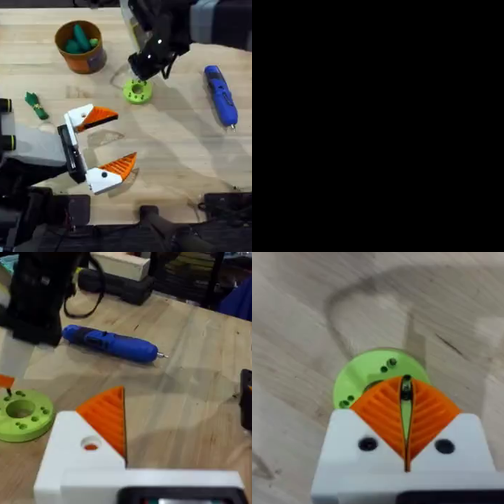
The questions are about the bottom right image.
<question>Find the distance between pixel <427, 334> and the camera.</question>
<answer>Around 23.5 cm</answer>
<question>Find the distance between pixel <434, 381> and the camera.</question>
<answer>Around 24.7 cm</answer>
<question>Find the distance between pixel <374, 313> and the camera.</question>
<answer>Around 23.4 cm</answer>
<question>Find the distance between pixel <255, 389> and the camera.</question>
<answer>Around 26.6 cm</answer>
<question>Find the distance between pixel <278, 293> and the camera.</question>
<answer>Around 23.7 cm</answer>
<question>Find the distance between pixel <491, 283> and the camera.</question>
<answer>Around 21.8 cm</answer>
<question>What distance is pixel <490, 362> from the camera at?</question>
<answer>Around 23.7 cm</answer>
